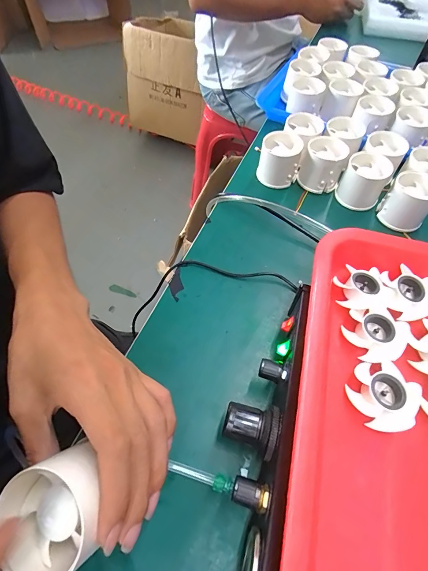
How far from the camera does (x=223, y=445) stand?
0.899 feet

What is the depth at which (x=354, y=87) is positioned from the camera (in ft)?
1.55

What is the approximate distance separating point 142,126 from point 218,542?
1688 millimetres

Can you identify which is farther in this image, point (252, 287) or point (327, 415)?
point (252, 287)

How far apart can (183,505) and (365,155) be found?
0.42m

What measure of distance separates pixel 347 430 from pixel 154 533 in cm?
15.8

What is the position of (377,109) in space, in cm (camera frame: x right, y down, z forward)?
(24.3, -26.0, 45.2)

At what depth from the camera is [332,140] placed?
0.41m

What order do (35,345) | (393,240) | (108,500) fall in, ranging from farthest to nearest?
(393,240), (35,345), (108,500)

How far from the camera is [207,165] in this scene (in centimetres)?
117.5

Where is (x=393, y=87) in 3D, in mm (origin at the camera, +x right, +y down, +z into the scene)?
(280, -310, 476)

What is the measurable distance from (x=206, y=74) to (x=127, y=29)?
2.135 feet

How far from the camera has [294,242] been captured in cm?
38.7

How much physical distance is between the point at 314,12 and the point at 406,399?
0.88 meters

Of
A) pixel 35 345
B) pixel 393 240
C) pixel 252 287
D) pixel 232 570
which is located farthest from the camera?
pixel 252 287

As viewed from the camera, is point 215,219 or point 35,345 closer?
point 35,345

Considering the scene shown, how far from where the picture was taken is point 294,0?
0.67 meters

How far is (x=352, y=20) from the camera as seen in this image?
0.72 m

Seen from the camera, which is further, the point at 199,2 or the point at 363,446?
the point at 199,2

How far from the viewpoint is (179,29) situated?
1415 mm

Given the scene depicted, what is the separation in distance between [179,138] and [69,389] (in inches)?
61.09

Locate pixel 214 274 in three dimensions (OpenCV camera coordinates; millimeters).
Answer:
(1, -13, 357)

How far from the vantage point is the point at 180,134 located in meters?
1.50
